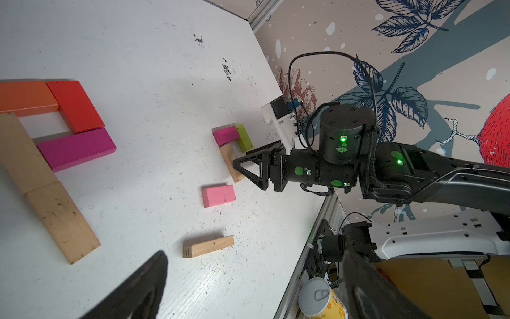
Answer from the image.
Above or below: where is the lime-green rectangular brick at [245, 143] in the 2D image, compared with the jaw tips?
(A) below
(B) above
B
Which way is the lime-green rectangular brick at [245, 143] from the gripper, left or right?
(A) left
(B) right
A
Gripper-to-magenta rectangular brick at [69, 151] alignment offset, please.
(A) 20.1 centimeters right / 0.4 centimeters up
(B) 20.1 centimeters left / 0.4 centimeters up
B
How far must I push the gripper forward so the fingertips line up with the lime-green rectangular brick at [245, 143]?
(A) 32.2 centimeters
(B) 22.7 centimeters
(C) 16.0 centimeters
A
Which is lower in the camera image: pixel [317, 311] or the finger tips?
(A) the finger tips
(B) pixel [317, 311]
B
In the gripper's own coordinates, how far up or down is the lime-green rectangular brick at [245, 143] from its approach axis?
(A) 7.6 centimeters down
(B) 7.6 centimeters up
A
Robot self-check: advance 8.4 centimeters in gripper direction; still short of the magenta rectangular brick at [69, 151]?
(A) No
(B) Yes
B
